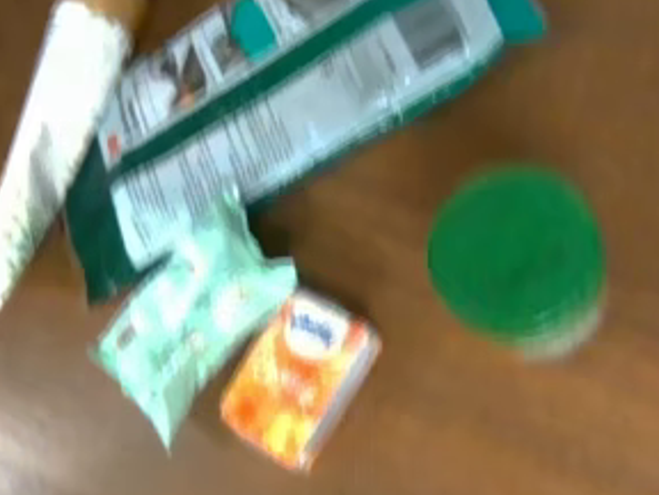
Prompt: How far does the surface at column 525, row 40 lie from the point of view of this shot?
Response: About 37.7cm.

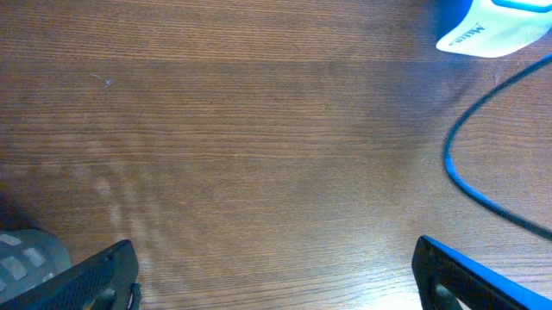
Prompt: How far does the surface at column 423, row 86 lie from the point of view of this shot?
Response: About 32.1cm.

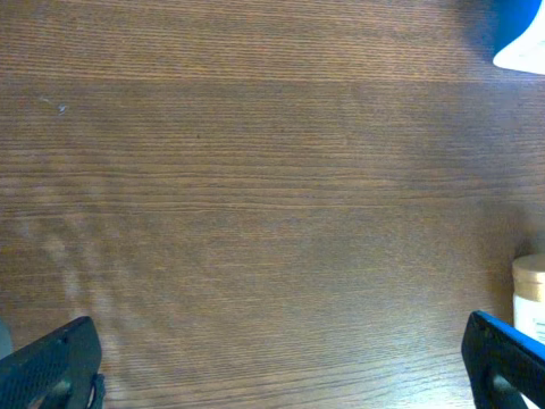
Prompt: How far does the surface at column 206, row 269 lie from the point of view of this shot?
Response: About 30.1cm.

